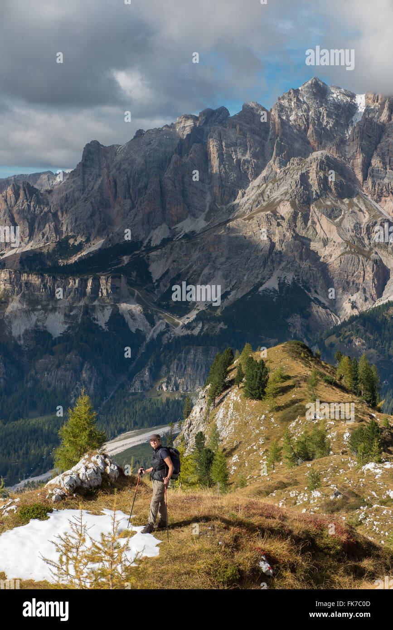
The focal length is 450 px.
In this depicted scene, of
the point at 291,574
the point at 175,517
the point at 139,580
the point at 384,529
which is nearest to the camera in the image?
the point at 139,580

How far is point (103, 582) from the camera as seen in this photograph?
13.3 metres

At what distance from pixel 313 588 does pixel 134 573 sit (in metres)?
7.77

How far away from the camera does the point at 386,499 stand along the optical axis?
130 feet

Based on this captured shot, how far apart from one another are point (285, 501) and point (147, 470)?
29777 mm

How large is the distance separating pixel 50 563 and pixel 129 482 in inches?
534

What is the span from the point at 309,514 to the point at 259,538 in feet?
33.6

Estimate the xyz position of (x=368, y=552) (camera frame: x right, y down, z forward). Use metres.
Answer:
(9.58, 13.24, 24.83)

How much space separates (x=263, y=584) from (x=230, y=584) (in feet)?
5.24

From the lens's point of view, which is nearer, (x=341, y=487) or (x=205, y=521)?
(x=205, y=521)

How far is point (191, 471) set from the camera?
69.6 m

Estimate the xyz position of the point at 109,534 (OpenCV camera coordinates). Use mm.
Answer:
(-2780, 7037, 14289)

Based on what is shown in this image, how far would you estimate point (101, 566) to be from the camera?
681 inches

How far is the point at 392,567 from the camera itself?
24.2 m

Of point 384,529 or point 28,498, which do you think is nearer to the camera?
point 28,498

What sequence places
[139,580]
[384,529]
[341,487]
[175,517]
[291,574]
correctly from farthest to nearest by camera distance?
[341,487], [384,529], [175,517], [291,574], [139,580]

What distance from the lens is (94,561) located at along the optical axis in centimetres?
1385

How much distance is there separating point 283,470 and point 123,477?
3741 centimetres

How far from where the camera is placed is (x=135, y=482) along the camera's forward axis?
2969 cm

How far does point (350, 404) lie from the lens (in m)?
74.8

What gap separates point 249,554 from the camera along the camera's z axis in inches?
729

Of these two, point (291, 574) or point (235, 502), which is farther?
point (235, 502)

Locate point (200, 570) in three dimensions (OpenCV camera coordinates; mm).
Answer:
(155, 9713, 16922)
